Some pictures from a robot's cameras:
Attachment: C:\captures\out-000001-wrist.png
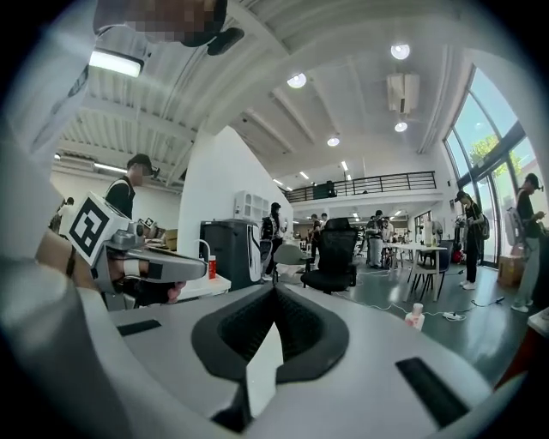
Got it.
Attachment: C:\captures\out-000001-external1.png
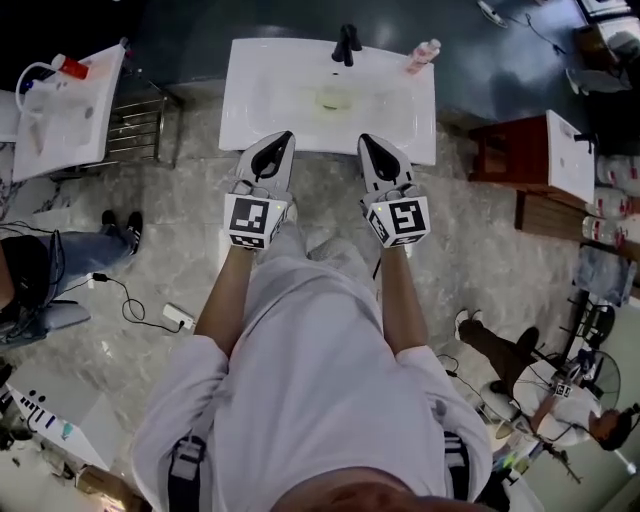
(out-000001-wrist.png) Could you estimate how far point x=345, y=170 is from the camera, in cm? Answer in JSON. {"answer_cm": 648}
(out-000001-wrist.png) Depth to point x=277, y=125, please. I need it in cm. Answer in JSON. {"answer_cm": 499}
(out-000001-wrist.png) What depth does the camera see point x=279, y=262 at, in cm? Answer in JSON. {"answer_cm": 165}
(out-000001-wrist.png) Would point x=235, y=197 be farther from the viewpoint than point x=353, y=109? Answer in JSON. {"answer": false}
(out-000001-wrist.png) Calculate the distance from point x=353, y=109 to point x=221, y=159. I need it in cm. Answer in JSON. {"answer_cm": 521}
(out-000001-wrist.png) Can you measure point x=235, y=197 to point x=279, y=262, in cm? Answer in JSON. {"answer_cm": 188}
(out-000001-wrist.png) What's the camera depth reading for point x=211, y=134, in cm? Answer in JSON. {"answer_cm": 159}
